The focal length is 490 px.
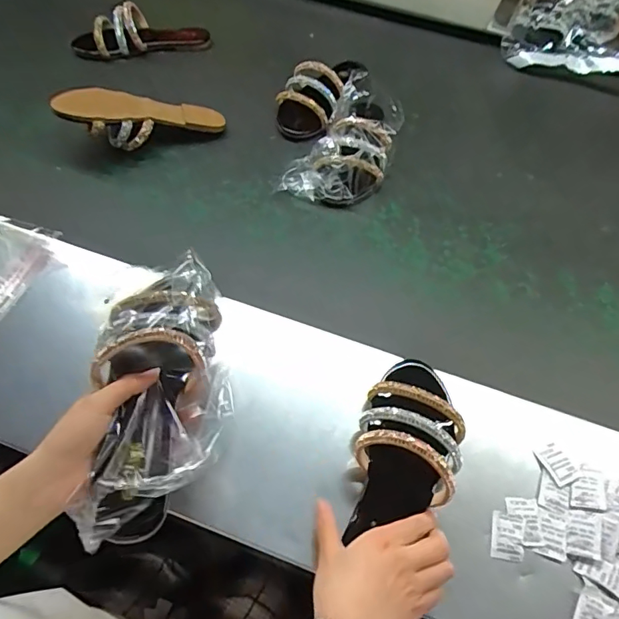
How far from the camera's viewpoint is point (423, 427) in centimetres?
45.3

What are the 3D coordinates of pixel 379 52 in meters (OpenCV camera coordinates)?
(0.153, -0.560, 1.058)

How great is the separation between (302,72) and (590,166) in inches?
19.57

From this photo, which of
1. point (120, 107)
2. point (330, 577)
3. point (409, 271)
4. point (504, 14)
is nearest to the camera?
point (330, 577)

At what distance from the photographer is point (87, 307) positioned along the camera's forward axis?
569 mm

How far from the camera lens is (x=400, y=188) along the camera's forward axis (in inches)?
29.92

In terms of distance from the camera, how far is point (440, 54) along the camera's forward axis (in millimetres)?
993

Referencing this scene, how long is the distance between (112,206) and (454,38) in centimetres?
77.0

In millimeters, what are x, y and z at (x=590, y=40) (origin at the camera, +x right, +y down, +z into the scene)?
(531, -509, 920)

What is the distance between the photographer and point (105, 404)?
1.282 ft

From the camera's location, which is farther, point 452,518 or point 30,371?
point 30,371

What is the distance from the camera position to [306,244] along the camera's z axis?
2.430 feet

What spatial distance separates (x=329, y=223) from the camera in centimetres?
71.8

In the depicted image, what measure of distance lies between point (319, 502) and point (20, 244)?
0.468 meters

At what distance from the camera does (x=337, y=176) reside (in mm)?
706

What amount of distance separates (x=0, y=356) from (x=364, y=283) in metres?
0.450

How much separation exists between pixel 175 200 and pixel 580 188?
63.3 cm

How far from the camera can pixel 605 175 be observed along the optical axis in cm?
77.8

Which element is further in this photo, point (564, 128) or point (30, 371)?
point (564, 128)

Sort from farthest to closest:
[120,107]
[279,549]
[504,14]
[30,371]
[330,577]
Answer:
1. [504,14]
2. [120,107]
3. [30,371]
4. [279,549]
5. [330,577]

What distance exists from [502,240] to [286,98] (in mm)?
419

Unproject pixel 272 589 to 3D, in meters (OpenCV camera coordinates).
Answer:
(-0.042, 0.321, 0.558)
